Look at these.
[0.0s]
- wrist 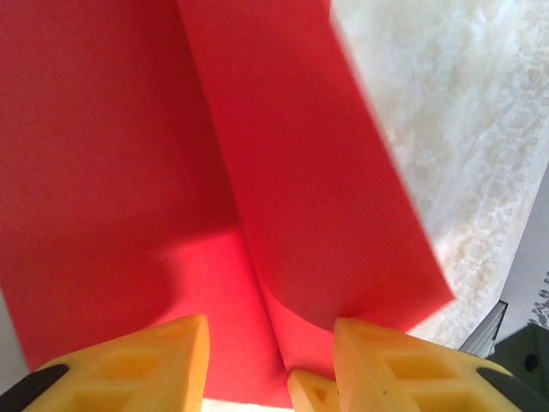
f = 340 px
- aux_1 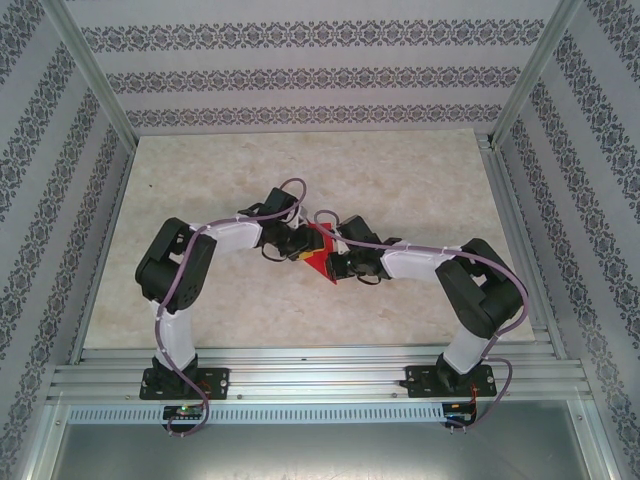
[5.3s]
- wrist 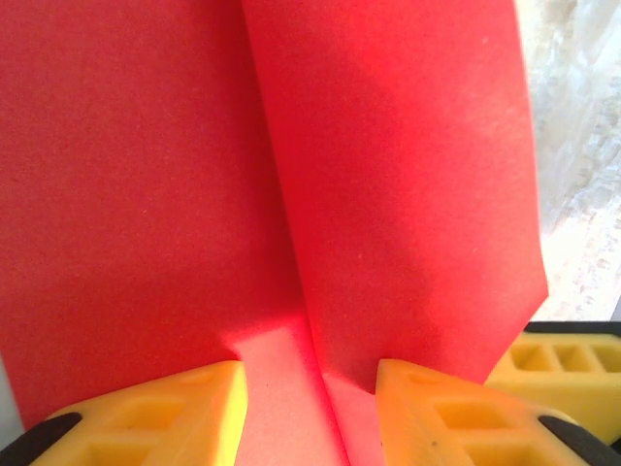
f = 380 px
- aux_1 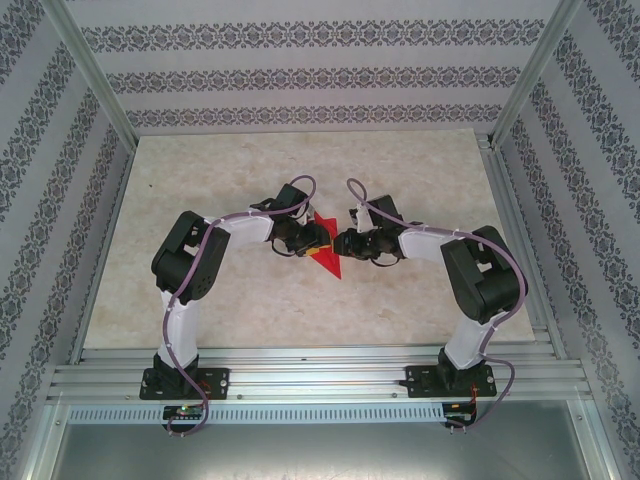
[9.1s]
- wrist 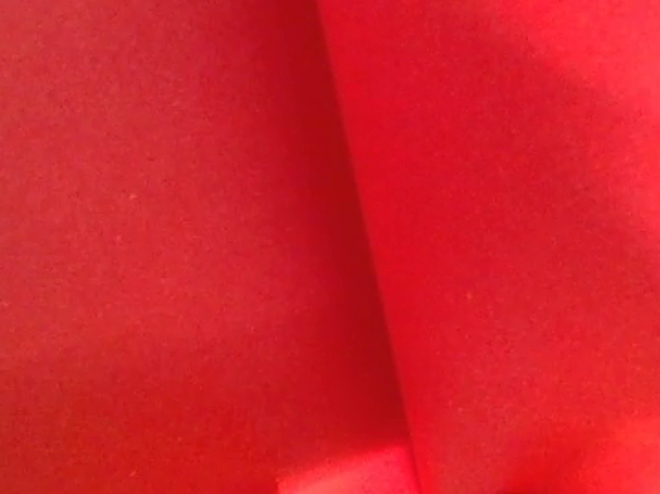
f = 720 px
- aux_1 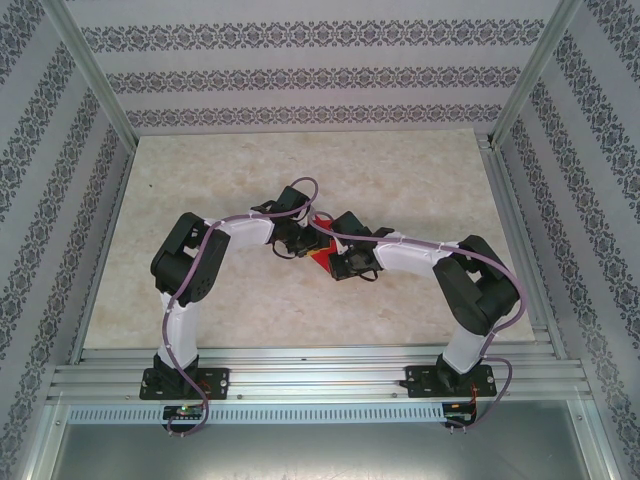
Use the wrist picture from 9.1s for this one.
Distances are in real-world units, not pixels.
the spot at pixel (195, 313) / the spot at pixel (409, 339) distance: 1.2 inches
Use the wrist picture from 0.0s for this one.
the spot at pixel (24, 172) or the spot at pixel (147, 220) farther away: the spot at pixel (147, 220)
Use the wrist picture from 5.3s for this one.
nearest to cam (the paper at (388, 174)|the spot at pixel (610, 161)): the paper at (388, 174)
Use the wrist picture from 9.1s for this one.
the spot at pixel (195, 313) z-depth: 3.1 inches
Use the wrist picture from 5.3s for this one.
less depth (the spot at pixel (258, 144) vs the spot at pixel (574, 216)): the spot at pixel (258, 144)
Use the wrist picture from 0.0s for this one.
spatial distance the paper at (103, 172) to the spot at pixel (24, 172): 0.6 inches
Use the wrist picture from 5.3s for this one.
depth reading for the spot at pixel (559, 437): 2.3 inches
